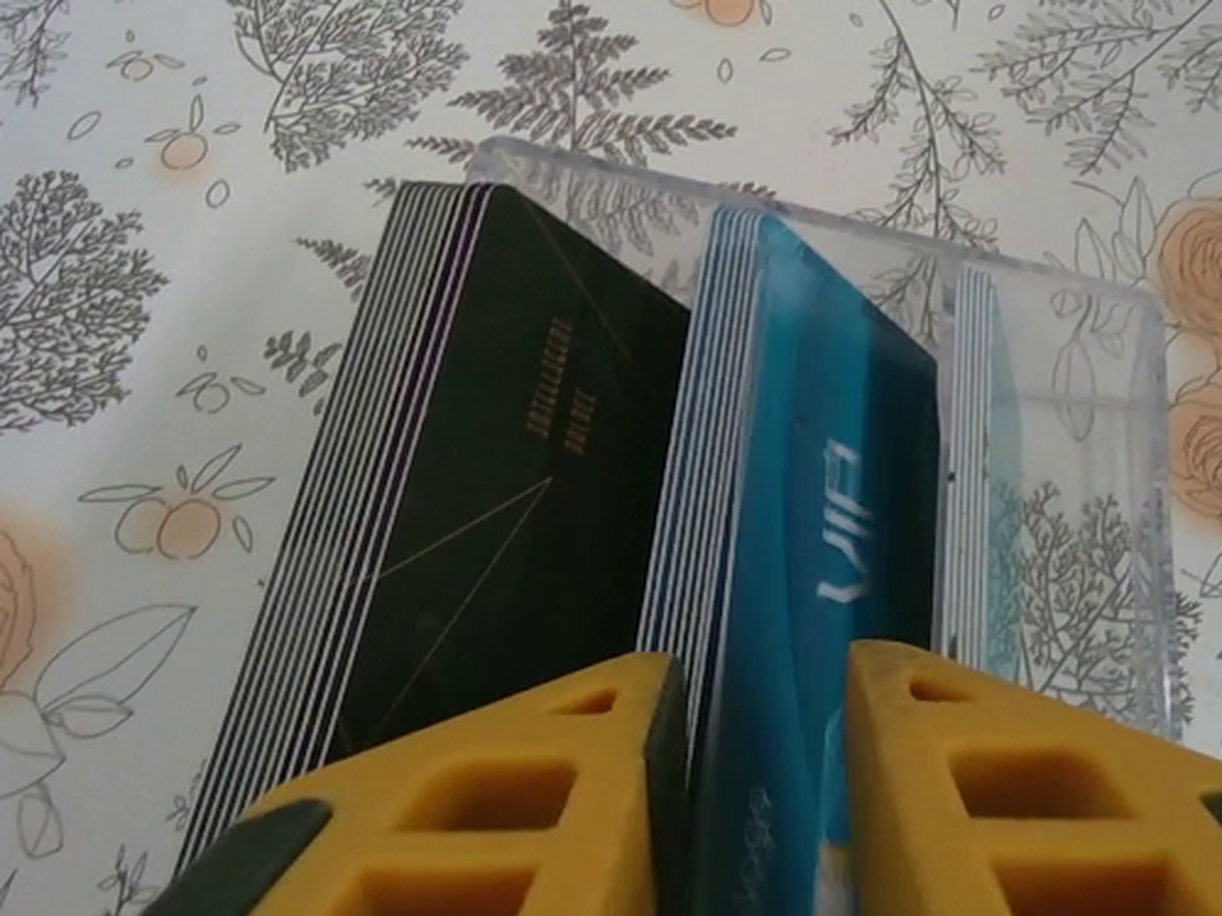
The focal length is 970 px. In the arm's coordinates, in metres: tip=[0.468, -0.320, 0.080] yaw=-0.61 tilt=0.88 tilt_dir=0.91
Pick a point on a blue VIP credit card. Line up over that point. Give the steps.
Blue VIP credit card: pixel (816, 535)
Where the gripper would land: (757, 706)
Gap right in the picture ~ 0.009 m
Gap up in the picture ~ 0.021 m
Picture right, in the arm's axes = (cos(yaw), sin(yaw)) = (cos(-0.61), sin(-0.61)) = (0.820, -0.573)
Picture up, in the arm's axes = (-sin(yaw), cos(yaw)) = (0.573, 0.820)
Move = gap right * picture right + gap up * picture up = 0.009 * (0.820, -0.573) + 0.021 * (0.573, 0.820) = (0.019, 0.012) m
Goal = tip + move = (0.468, -0.320) + (0.019, 0.012) = (0.487, -0.308) m
Length of the move = sqrt(0.019**2 + 0.012**2) = 0.022 m
Lined up before moving (within 0.02 m)? 0.022 >= 0.02, so no
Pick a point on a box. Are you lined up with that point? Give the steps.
Box: pixel (1061, 461)
Where the gripper would land: (757, 706)
Gap right in the picture ~ 0.061 m
Gap up in the picture ~ 0.046 m
Picture right, in the arm's axes = (cos(yaw), sin(yaw)) = (cos(-0.61), sin(-0.61)) = (0.820, -0.573)
Picture up, in the arm's axes = (-sin(yaw), cos(yaw)) = (0.573, 0.820)
Move = gap right * picture right + gap up * picture up = 0.061 * (0.820, -0.573) + 0.046 * (0.573, 0.820) = (0.076, 0.003) m
Goal = tip + move = (0.468, -0.320) + (0.076, 0.003) = (0.544, -0.317) m
Length of the move = sqrt(0.076**2 + 0.003**2) = 0.076 m
Lined up (within 0.02 m)? 0.076 >= 0.02, so no
